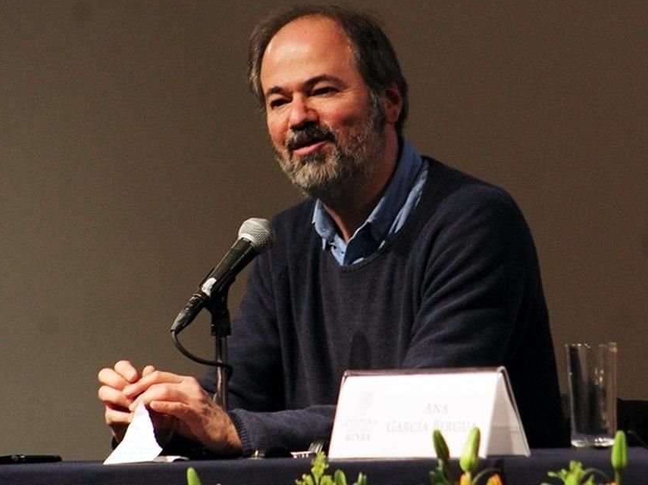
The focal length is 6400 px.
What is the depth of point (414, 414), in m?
8.990
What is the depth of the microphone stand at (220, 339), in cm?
948.7
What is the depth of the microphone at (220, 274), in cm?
948.1
